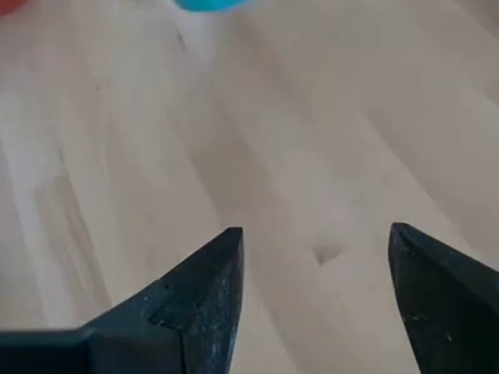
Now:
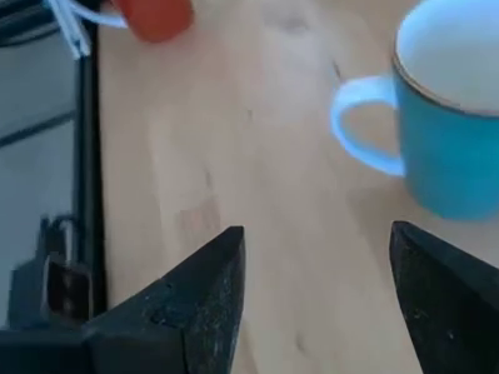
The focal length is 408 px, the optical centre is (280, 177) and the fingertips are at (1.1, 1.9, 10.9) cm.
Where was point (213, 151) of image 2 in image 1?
[65, 127]
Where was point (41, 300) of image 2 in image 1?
out of view
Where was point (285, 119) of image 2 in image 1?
[136, 89]
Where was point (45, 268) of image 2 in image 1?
out of view
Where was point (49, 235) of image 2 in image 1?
out of view
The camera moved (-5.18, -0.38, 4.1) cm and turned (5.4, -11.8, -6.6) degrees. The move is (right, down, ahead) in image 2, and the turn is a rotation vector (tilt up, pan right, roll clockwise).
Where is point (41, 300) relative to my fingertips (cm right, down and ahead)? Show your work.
In image 1: out of view, so can't triangulate
Estimated depth ≈ 24.2 cm
Right of the camera ≈ -14.3 cm
Down from the camera ≈ 7.4 cm
From the fingertips = (right, down, depth) − fingertips = (-14.3, 7.4, 24.2) − (1.1, 1.9, 10.9) = (-15.4, 5.5, 13.3) cm
Is that point where the fingertips would close? no
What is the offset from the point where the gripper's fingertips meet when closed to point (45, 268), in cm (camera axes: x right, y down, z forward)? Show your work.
In image 1: out of view, so can't triangulate
Estimated depth ≈ 25.7 cm
Right of the camera ≈ -15.0 cm
Down from the camera ≈ 5.8 cm
From the fingertips = (right, down, depth) − fingertips = (-15.0, 5.8, 25.7) − (1.1, 1.9, 10.9) = (-16.1, 3.9, 14.8) cm
Is that point where the fingertips would close? no
